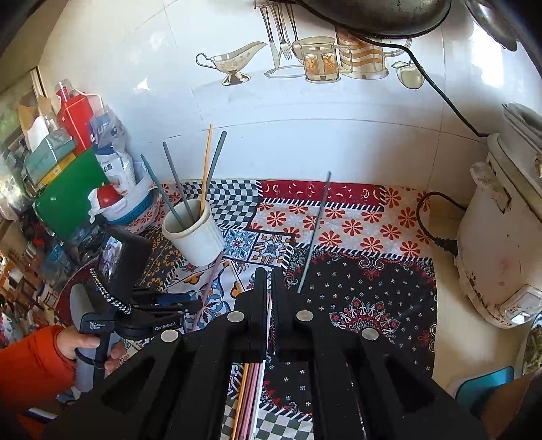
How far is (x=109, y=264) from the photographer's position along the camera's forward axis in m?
0.165

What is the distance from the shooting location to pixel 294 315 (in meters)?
0.079

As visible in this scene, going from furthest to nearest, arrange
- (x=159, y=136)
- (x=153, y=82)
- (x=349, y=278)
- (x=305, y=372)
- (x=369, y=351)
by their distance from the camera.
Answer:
(x=159, y=136), (x=153, y=82), (x=349, y=278), (x=305, y=372), (x=369, y=351)

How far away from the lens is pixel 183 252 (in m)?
0.339

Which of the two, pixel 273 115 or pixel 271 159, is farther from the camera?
pixel 271 159

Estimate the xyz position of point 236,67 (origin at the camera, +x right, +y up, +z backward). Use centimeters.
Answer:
(-4.7, 25.9, -27.4)

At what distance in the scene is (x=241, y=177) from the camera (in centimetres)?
46.0

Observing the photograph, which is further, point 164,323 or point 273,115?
point 273,115

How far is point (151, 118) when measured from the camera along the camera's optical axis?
405 mm

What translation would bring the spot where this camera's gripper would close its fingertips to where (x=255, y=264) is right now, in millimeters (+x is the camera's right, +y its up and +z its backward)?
(-16, -32, -215)

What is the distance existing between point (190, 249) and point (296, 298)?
10.83 inches

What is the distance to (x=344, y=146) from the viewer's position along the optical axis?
0.325 m

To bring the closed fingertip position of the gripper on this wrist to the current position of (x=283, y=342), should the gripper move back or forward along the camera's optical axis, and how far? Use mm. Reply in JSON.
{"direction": "back", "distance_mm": 61}

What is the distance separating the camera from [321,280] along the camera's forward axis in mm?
300

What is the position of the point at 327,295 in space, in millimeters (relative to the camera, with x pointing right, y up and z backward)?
(91, -104, -280)

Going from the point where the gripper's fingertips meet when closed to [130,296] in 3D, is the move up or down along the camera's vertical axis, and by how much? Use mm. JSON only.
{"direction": "down", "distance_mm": 35}

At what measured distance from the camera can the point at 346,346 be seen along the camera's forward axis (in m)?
0.063

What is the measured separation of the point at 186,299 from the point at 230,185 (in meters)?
0.277

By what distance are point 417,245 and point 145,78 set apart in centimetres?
63.9

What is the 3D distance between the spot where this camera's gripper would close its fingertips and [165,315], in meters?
0.140

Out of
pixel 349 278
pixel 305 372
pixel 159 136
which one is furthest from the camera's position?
pixel 159 136

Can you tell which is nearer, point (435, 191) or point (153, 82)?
point (435, 191)

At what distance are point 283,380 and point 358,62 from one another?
444mm

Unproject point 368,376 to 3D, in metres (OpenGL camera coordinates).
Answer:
(0.033, -0.049, -0.048)

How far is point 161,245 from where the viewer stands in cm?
43.3

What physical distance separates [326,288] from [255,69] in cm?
36.1

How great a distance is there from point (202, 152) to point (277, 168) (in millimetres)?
178
